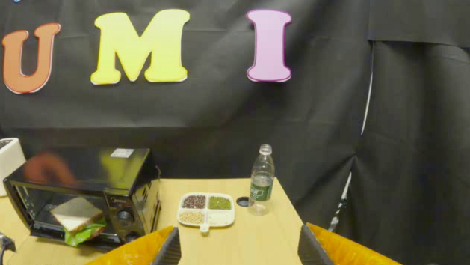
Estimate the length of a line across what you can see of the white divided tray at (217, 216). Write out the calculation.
True size ≈ 15.2 cm
Edges: (177, 211), (234, 215)
Apparent size = √((234 − 177)² + (215 − 211)²) = 57 px
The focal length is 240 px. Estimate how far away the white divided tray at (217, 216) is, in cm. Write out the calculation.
Depth = focal length × true size / apparent size = 240 × 15.2 / 57 = 64.0 cm
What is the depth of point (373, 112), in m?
0.857
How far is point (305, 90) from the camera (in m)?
0.856
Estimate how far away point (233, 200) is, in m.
0.685
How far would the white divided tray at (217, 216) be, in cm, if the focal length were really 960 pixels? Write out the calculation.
Depth = focal length × true size / apparent size = 960 × 15.2 / 57 = 256.0 cm
